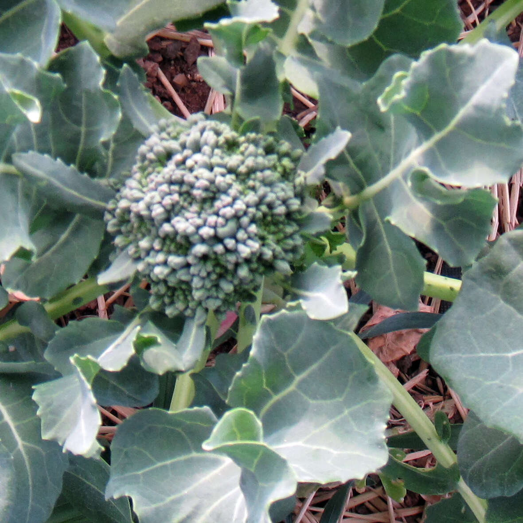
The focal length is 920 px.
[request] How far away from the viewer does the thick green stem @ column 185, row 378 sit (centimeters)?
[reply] Its depth is about 55.7 cm.
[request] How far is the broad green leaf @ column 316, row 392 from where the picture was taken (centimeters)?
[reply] It's roughly 46.6 cm from the lens.
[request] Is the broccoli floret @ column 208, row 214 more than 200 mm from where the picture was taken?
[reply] Yes
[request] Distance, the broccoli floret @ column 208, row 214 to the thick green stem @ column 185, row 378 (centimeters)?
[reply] It comes to 12.8 cm.
